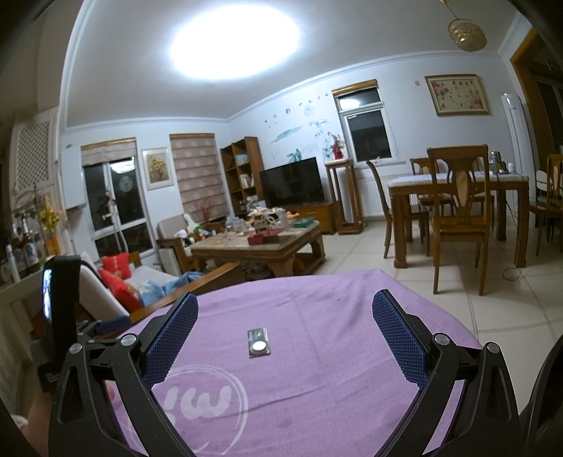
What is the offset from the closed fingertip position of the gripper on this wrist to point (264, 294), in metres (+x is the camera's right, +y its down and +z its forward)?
(-0.034, 0.076, 0.281)

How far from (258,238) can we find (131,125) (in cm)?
338.7

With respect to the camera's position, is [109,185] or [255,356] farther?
[109,185]

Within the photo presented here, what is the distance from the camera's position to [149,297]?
3.404 feet

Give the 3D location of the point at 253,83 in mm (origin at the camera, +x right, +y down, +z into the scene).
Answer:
(-503, -2732, 3174)

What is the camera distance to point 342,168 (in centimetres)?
339.7

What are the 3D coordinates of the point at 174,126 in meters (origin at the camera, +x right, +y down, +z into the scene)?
(-2.176, -2.222, 3.636)

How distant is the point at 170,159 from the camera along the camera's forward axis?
3638mm

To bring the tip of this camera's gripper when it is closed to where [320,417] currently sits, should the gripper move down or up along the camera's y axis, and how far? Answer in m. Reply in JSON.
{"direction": "down", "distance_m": 0.126}

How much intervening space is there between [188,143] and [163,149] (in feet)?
1.979

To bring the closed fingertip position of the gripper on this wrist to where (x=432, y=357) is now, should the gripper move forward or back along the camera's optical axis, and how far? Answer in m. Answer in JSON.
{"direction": "back", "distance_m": 0.073}

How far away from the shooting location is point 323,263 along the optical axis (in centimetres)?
244.6

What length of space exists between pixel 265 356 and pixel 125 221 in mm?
3830

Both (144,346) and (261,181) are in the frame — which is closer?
(144,346)

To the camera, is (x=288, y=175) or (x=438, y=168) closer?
(x=438, y=168)

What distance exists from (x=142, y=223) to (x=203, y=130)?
7.945 ft

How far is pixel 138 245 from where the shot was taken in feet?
10.421

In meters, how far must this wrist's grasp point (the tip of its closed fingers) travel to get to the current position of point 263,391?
0.143

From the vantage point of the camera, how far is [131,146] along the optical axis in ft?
9.771

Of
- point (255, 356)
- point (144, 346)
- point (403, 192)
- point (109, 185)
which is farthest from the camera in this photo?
point (109, 185)

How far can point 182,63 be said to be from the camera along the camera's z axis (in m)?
2.000

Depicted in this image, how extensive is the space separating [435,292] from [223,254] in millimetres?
1994

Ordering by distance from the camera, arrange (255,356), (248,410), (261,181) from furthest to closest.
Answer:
1. (261,181)
2. (255,356)
3. (248,410)

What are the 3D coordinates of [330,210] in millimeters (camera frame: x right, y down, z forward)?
(789, -410, 3434)

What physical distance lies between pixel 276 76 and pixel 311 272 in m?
3.311

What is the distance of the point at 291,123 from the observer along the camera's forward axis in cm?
385.6

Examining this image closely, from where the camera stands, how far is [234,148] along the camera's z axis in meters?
4.399
